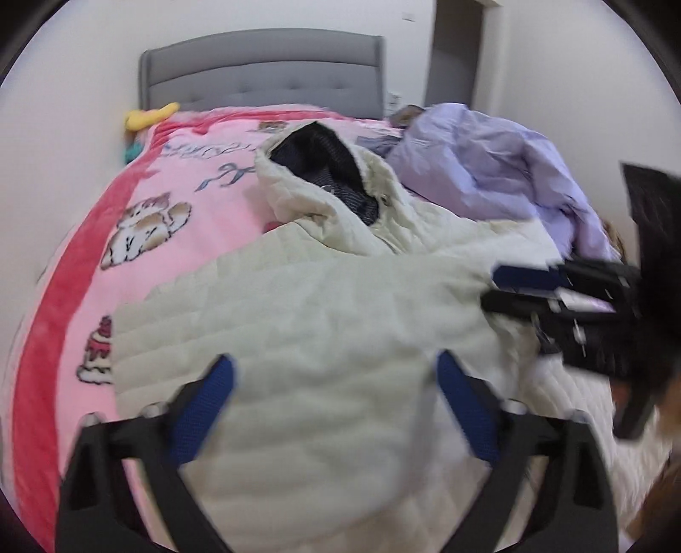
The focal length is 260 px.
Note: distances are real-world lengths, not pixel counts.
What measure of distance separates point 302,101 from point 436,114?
111.4cm

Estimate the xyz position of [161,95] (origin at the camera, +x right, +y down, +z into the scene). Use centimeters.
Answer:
(-103.6, -112.7, 96.2)

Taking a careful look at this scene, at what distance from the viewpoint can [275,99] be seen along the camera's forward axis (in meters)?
1.232

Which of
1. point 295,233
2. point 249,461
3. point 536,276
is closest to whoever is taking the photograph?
point 249,461

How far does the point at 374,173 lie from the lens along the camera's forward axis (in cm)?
42.3

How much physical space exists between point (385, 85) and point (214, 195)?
180.2 cm

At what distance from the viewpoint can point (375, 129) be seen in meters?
1.041

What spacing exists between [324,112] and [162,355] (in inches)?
53.01

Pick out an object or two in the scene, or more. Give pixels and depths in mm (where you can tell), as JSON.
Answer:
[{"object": "yellow toy", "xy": [149, 115], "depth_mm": 838}, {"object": "crumpled lilac garment", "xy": [502, 170], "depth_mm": 396}, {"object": "cream quilted hooded jacket", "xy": [324, 306]}, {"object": "pink cartoon blanket", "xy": [170, 204], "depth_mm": 425}, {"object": "grey headboard", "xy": [264, 68], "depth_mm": 1116}]

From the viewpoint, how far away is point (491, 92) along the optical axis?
179.4 cm

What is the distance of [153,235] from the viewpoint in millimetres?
348

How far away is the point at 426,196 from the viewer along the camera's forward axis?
0.483 m

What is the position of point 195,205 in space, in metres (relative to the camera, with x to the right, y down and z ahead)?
(-0.263, -0.149, 0.420)

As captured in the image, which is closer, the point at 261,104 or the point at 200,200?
the point at 200,200

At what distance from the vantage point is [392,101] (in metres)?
1.634

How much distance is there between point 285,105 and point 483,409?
1.523m

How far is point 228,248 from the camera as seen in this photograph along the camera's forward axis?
13.08 inches

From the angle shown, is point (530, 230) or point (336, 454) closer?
point (336, 454)
